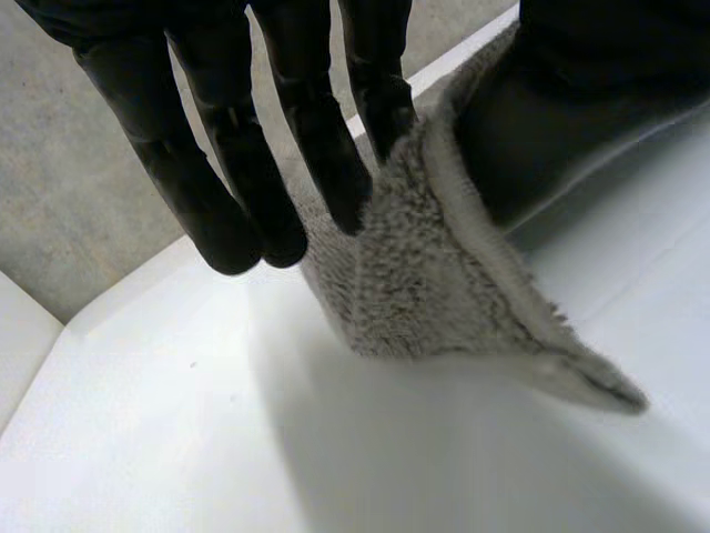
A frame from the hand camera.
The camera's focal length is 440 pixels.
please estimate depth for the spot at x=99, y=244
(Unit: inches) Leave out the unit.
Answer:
23
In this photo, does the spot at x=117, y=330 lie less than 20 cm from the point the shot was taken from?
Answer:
No.
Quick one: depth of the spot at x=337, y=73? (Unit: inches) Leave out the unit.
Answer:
24
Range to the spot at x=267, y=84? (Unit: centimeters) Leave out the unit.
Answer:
59
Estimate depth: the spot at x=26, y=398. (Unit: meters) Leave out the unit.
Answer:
0.41
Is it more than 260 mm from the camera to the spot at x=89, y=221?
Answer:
Yes.
